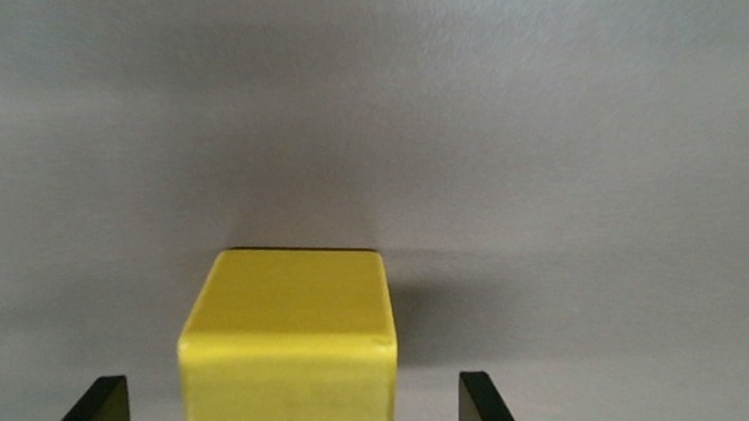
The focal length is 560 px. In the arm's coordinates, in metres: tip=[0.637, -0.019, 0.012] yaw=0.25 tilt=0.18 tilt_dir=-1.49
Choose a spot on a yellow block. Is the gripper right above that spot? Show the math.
Yellow block: pixel (286, 401)
Where the gripper would land: (294, 383)
Gap right in the picture: about 0.002 m
Gap up in the picture: about 0.018 m (measured in the arm's xy plane; from this camera angle, the point appears below the landing spot)
Picture right, in the arm's axes = (cos(yaw), sin(yaw)) = (cos(0.25), sin(0.25)) = (0.969, 0.247)
Picture up, in the arm's axes = (-sin(yaw), cos(yaw)) = (-0.247, 0.969)
Move = gap right * picture right + gap up * picture up = 0.002 * (0.969, 0.247) + 0.018 * (-0.247, 0.969) = (-0.003, 0.018) m
Target = tip + move = (0.637, -0.019) + (-0.003, 0.018) = (0.634, -0.001) m
Distance to move = sqrt((-0.003)^2 + 0.018^2) = 0.018 m
Lined up (within 0.02 m)? 0.018 < 0.02, so yes
